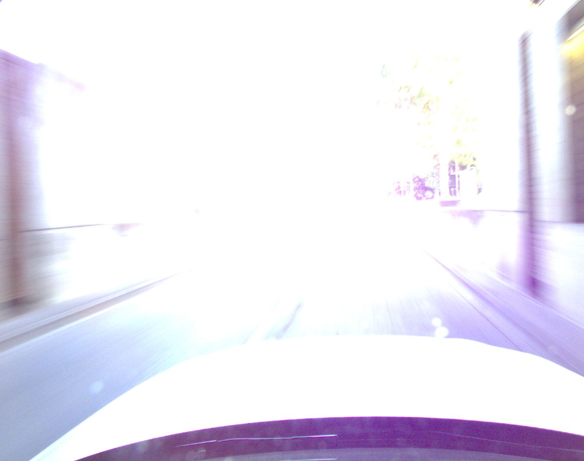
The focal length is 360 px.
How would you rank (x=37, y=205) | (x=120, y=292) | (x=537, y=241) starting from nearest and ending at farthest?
(x=537, y=241), (x=37, y=205), (x=120, y=292)

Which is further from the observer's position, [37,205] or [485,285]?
[37,205]

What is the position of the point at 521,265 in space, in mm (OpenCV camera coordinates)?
(3416, 518, 4811)

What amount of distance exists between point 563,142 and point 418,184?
48874 millimetres

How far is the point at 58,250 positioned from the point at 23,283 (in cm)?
63

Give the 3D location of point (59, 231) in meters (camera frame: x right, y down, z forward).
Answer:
(-3.59, -0.04, 6.60)

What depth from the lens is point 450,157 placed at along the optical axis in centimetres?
2199

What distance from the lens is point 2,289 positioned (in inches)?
231

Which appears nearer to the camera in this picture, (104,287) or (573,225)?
(573,225)

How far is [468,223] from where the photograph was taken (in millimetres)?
7304

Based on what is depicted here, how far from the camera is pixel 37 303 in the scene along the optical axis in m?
6.35

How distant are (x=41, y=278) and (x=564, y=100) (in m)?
7.71

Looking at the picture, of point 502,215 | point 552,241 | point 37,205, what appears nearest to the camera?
point 552,241

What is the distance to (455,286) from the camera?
20.4 feet

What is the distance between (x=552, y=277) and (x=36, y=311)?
286 inches

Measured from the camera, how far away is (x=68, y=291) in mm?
6792

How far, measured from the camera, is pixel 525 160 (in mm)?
4652

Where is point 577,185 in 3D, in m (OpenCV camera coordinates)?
(3.35, -0.51, 3.61)

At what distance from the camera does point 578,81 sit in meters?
3.51

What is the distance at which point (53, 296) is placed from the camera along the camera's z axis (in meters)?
6.54

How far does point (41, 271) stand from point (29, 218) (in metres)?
0.81

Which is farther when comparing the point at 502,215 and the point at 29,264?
the point at 29,264

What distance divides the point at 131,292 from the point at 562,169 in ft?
24.0
